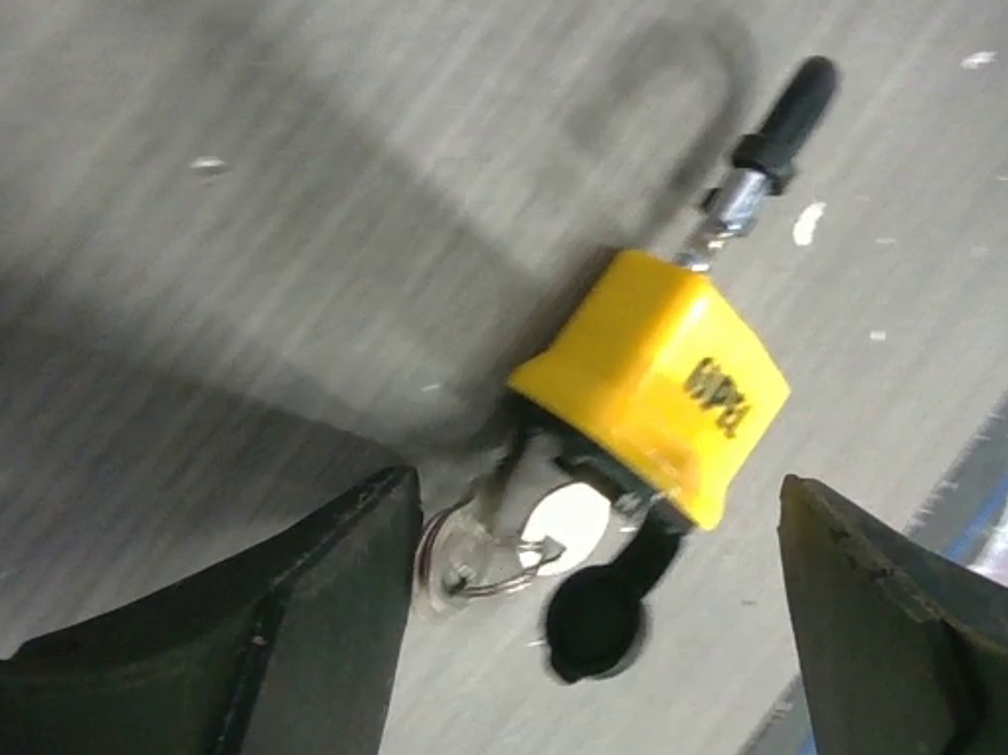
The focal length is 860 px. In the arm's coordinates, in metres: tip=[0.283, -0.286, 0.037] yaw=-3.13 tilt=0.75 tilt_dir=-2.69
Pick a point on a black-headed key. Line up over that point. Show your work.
Black-headed key: at (599, 621)
Where the gripper would land: (579, 474)
Offset right in the picture ≈ 0.004 m
Offset up in the picture ≈ -0.040 m
Picture right, in the arm's axes = (cos(yaw), sin(yaw)) = (cos(-3.13), sin(-3.13)) = (-1.000, -0.012)
Picture up, in the arm's axes = (-sin(yaw), cos(yaw)) = (0.012, -1.000)
Move = offset right * picture right + offset up * picture up = 0.004 * (-1.000, -0.012) + (-0.040) * (0.012, -1.000) = (-0.004, 0.040) m
Target = tip + move = (0.283, -0.286) + (-0.004, 0.040) = (0.279, -0.246) m
Length of the move = sqrt((-0.004)^2 + 0.040^2) = 0.040 m
Lined up to begin with (within 0.02 m)? 0.040 >= 0.02, so no
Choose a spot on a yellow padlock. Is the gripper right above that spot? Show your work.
Yellow padlock: at (649, 384)
Where the gripper would land: (579, 474)
Offset right in the picture ≈ 0.010 m
Offset up in the picture ≈ 0.019 m
Picture right, in the arm's axes = (cos(yaw), sin(yaw)) = (cos(-3.13), sin(-3.13)) = (-1.000, -0.012)
Picture up, in the arm's axes = (-sin(yaw), cos(yaw)) = (0.012, -1.000)
Move = offset right * picture right + offset up * picture up = 0.010 * (-1.000, -0.012) + 0.019 * (0.012, -1.000) = (-0.010, -0.019) m
Target = tip + move = (0.283, -0.286) + (-0.010, -0.019) = (0.273, -0.305) m
Length of the move = sqrt((-0.010)^2 + (-0.019)^2) = 0.021 m
Lined up (within 0.02 m)? 0.021 >= 0.02, so no
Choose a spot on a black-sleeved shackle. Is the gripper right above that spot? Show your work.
Black-sleeved shackle: at (767, 125)
Where the gripper would land: (579, 474)
Offset right in the picture ≈ 0.033 m
Offset up in the picture ≈ 0.058 m
Picture right, in the arm's axes = (cos(yaw), sin(yaw)) = (cos(-3.13), sin(-3.13)) = (-1.000, -0.012)
Picture up, in the arm's axes = (-sin(yaw), cos(yaw)) = (0.012, -1.000)
Move = offset right * picture right + offset up * picture up = 0.033 * (-1.000, -0.012) + 0.058 * (0.012, -1.000) = (-0.032, -0.058) m
Target = tip + move = (0.283, -0.286) + (-0.032, -0.058) = (0.251, -0.344) m
Length of the move = sqrt((-0.032)^2 + (-0.058)^2) = 0.066 m
Lined up (within 0.02 m)? 0.066 >= 0.02, so no
